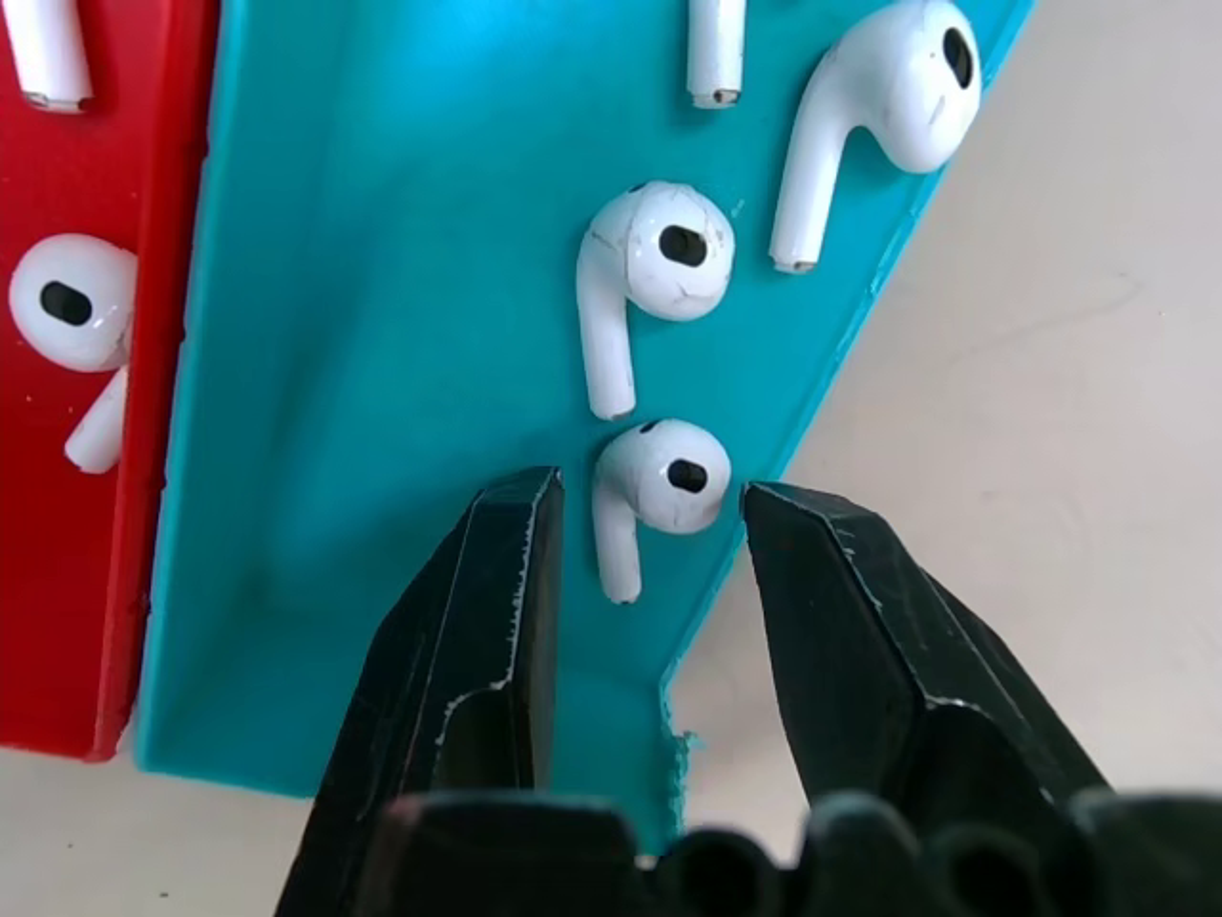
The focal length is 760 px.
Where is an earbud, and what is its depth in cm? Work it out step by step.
Location: (663, 472)
Edge pixels: (601, 457), (678, 534)
Size in the image = √((678 − 601)² + (534 − 457)²) = 109 px
Real size ≈ 1.5 cm
Depth = focal length × real size ÷ size in the image = 760 × 1.5 ÷ 109 = 10.5 cm
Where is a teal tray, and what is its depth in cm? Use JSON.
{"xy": [417, 157], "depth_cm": 8.9}
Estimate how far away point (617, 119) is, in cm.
8.7
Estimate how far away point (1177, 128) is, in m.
0.09
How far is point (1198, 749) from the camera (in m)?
0.14
